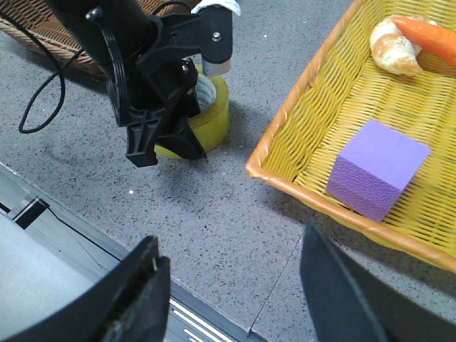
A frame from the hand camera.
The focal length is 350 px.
### Can you tell me the distance from the gripper's fingers to the purple block seen at (374, 169) in mm? Number only.
223

### Are the gripper fingertips closer than 200 mm to the yellow basket seen at (340, 92)?
No

### What is the projected distance from the fingertips to the carrot seen at (437, 39) along the approach direction in mm? Number only.
339

### Which side of the fingers is the carrot seen at (437, 39) on, and how far over in mm? Number only. Count right as positive.
241

